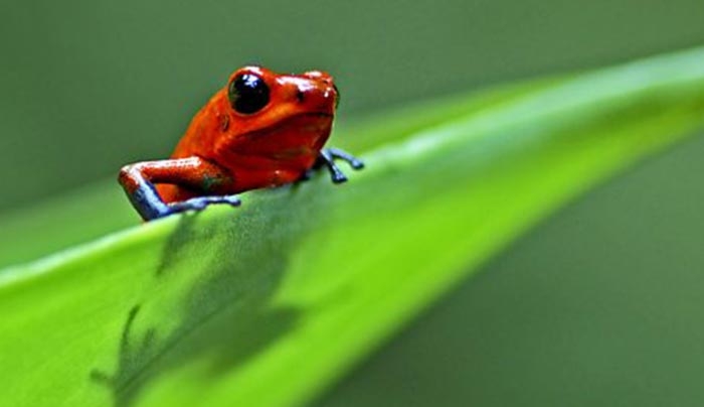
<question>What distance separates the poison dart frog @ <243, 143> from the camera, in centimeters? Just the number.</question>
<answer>11.4</answer>
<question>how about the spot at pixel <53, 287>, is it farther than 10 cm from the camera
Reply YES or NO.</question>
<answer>NO.</answer>
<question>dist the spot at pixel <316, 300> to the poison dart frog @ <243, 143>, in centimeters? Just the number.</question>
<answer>2.3</answer>
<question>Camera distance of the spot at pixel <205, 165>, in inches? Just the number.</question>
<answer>4.5</answer>
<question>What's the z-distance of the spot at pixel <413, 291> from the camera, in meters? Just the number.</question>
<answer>0.100</answer>
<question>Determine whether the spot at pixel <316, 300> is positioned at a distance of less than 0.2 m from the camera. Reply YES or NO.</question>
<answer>YES.</answer>
